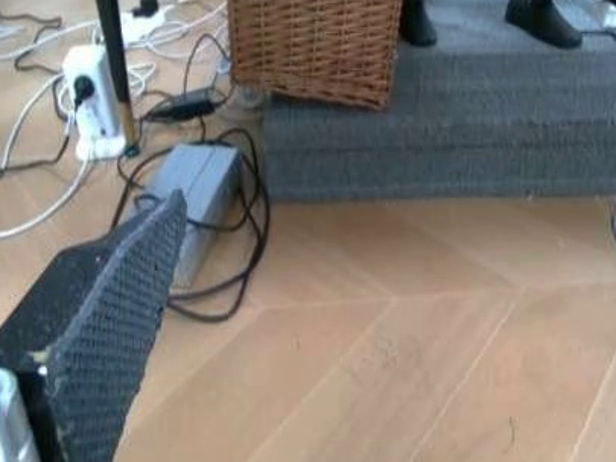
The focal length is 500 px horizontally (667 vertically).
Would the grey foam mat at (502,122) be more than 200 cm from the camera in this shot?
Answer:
no
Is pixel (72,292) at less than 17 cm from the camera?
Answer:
yes
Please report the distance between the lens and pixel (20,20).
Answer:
Somewhere near 169.9 cm.
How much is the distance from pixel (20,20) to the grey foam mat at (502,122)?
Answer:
Roughly 161.9 cm in a straight line.
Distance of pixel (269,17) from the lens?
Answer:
82.3 cm, roughly.
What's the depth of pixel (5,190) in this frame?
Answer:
It's 100.0 cm away.
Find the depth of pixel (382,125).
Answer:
Looks like 84.8 cm.
